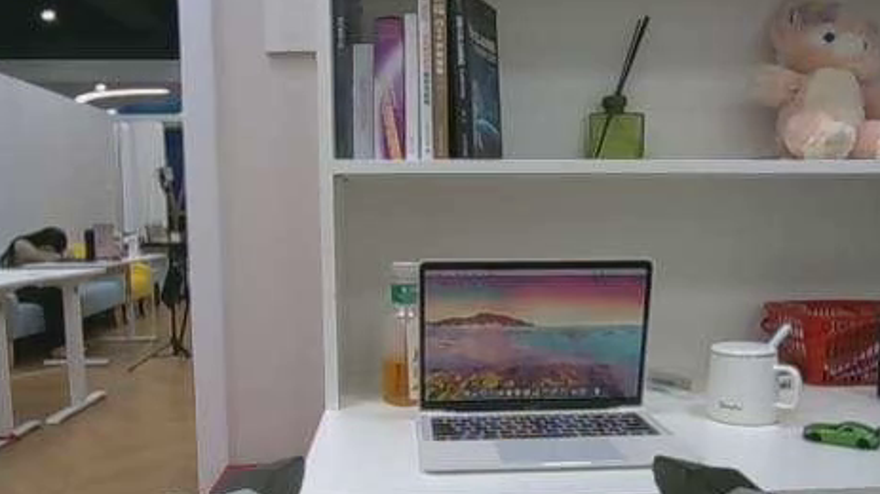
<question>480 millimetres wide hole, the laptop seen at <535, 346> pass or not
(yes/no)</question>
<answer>yes</answer>
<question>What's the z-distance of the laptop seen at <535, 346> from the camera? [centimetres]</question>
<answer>approximately 94.0 centimetres</answer>
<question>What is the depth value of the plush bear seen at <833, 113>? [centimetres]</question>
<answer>approximately 110.2 centimetres</answer>
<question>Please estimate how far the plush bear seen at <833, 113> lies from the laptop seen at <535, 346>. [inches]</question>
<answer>approximately 23.4 inches</answer>
